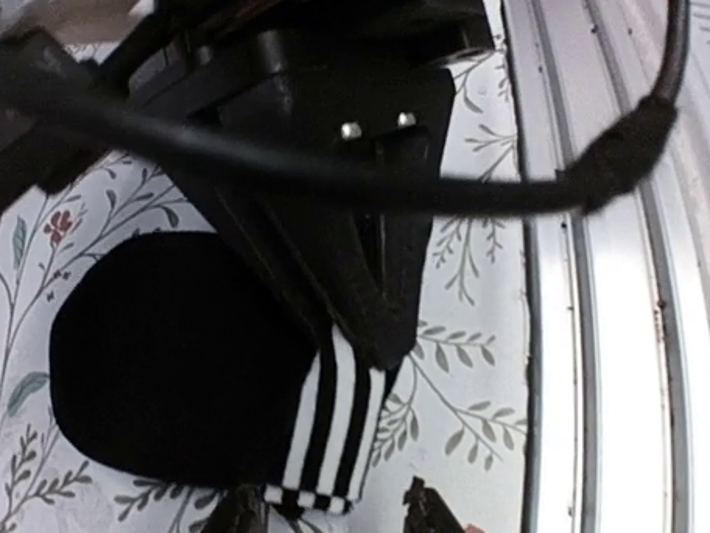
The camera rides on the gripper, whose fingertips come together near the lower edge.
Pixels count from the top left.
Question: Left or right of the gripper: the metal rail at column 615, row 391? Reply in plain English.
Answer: Should be right.

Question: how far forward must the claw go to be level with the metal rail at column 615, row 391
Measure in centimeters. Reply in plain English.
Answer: 4.3 cm along the approach axis.

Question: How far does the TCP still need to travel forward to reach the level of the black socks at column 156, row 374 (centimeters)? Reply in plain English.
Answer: About 6.5 cm along the axis.

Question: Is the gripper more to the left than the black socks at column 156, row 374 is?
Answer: No

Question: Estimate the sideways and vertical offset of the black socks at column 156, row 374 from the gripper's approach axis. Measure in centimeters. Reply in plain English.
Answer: It's 5.6 cm to the left and 2.1 cm down.

